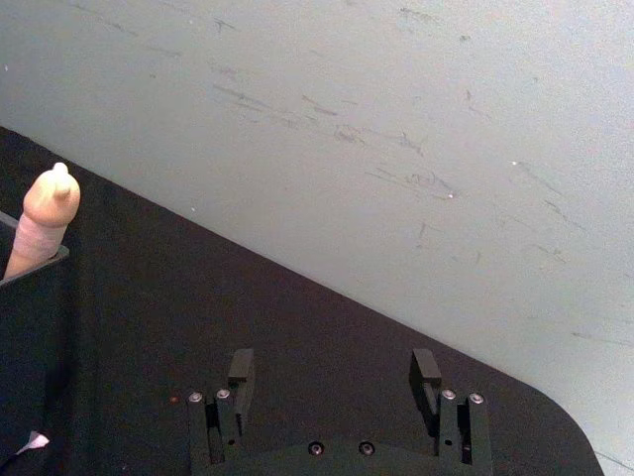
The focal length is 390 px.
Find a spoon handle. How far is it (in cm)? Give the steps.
Pixel: (44, 220)
Endpoints: (28, 271), (64, 163)
Apparent size = √((64 − 28)² + (271 − 163)²) = 114 px
True size ≈ 4.5 cm
Distance from the camera = focal length × true size / apparent size = 390 × 4.5 / 114 = 15.4 cm
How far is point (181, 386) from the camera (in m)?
0.281
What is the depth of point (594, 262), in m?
0.368
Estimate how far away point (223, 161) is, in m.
0.441
